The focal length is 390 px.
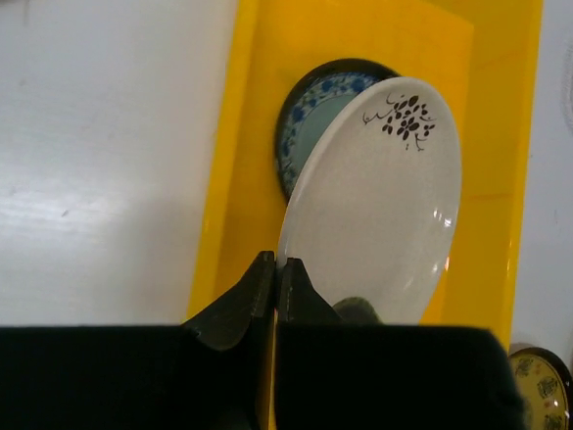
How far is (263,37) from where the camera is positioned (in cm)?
28.8

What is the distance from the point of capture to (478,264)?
1.041ft

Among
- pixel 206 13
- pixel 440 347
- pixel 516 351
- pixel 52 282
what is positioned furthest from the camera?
pixel 516 351

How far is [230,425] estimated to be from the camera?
0.211 ft

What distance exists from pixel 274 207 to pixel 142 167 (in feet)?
0.313

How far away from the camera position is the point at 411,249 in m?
0.224

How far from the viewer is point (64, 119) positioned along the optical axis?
241mm

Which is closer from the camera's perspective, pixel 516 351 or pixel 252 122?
pixel 252 122

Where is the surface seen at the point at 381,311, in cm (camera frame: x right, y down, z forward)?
(5.4, 5.5, 21.7)

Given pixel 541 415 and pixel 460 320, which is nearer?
pixel 460 320

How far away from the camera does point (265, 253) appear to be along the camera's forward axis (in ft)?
0.479

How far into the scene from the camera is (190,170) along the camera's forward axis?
0.267 meters

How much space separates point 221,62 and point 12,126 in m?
0.138

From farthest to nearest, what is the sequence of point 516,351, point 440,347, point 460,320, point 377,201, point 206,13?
point 516,351
point 460,320
point 206,13
point 377,201
point 440,347

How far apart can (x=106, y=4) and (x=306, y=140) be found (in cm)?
15.9

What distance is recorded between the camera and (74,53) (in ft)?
0.800

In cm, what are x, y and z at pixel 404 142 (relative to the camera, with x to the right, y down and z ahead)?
(6.0, -3.7, 19.6)

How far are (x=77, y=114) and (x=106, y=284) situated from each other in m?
0.109

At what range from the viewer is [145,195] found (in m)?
0.256

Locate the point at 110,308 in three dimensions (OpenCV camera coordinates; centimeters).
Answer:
(-11.3, 5.9, 24.6)

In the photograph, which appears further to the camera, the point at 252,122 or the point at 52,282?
the point at 252,122

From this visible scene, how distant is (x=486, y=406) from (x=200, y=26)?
29.5 cm

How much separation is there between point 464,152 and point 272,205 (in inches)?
7.63
